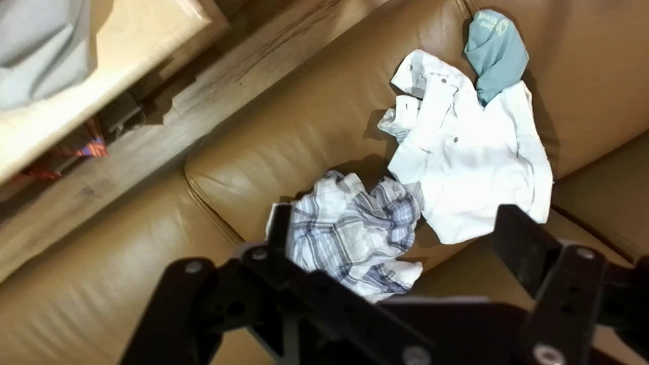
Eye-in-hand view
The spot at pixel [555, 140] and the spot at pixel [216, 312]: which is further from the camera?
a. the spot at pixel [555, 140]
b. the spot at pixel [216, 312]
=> a. the spot at pixel [555, 140]
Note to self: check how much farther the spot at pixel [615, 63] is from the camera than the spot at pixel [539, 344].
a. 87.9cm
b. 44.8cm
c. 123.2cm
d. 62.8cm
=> d. 62.8cm
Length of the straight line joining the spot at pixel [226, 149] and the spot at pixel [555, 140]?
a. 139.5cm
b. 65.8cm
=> b. 65.8cm
